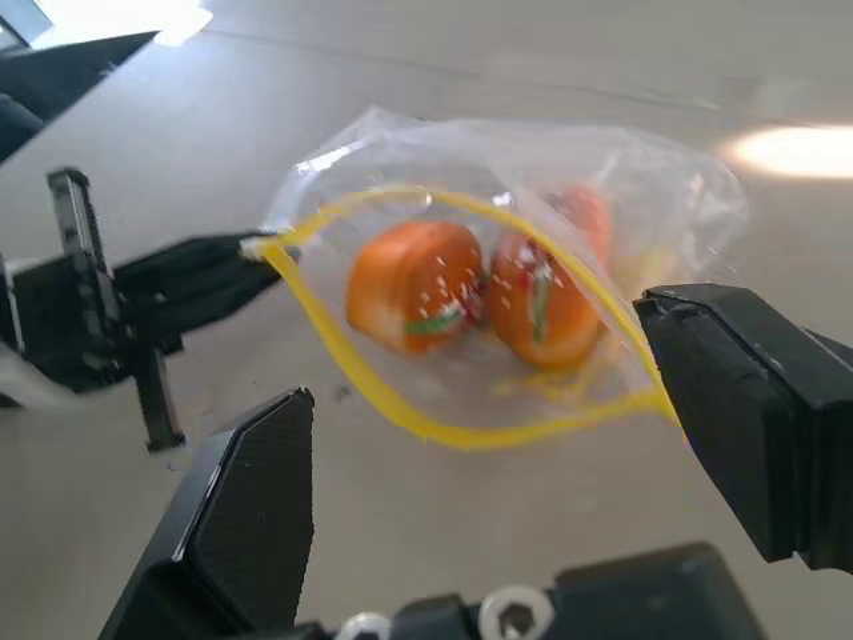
(1) How wide does the hand have to open to take the orange snack near (416,276) in centimetres? No need to be exact.
Solution: 6 cm
